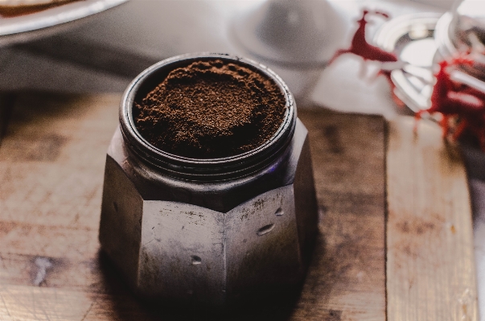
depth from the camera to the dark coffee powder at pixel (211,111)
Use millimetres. approx. 277 millimeters
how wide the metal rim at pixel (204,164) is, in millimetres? approx. 62 millimeters
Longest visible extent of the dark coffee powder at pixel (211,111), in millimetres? approx. 58 millimeters
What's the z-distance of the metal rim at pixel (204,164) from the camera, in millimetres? approx. 256 millimeters
